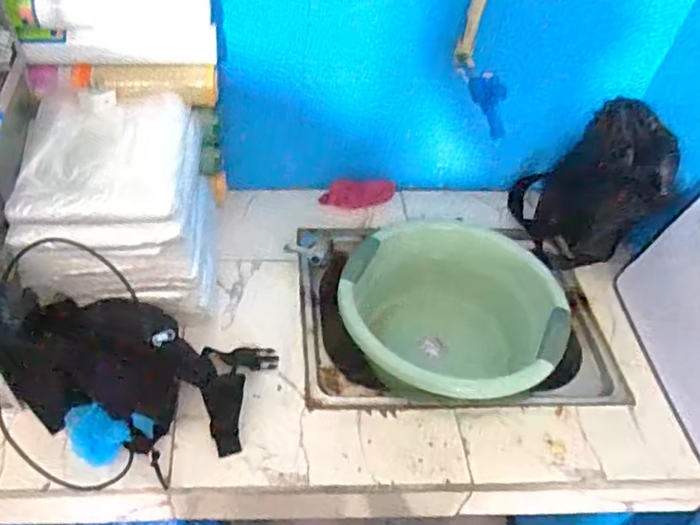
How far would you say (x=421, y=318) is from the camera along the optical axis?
3.613ft

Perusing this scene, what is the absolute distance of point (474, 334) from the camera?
1.050 meters

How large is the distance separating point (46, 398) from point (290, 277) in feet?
1.369

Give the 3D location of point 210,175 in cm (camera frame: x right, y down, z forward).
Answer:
(-24.0, -15.0, 99.4)

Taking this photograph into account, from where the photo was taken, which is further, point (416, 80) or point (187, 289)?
point (416, 80)

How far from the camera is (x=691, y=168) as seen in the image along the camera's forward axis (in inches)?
38.13

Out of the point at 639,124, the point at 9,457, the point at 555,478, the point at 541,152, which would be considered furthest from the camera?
the point at 541,152

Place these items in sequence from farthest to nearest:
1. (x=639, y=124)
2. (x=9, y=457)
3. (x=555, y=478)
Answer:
1. (x=639, y=124)
2. (x=555, y=478)
3. (x=9, y=457)

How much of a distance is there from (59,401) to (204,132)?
1.508 ft

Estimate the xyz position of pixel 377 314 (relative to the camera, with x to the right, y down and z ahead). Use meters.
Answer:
(0.048, 0.099, 1.131)

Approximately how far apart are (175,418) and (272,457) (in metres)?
0.146

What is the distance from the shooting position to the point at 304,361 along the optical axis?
89.0 centimetres

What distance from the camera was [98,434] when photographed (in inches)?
29.16

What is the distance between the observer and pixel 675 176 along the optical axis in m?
0.986

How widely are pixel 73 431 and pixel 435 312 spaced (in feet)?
2.087

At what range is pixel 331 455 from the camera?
2.619 ft

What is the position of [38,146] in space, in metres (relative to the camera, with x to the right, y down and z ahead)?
(-0.428, -0.160, 0.773)

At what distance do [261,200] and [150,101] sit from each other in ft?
1.022

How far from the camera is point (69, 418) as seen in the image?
29.25 inches

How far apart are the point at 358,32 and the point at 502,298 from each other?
1.668 feet

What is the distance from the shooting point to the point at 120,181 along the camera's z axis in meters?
0.766

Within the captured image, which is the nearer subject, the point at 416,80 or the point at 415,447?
the point at 415,447

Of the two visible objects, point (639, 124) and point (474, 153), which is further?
point (474, 153)
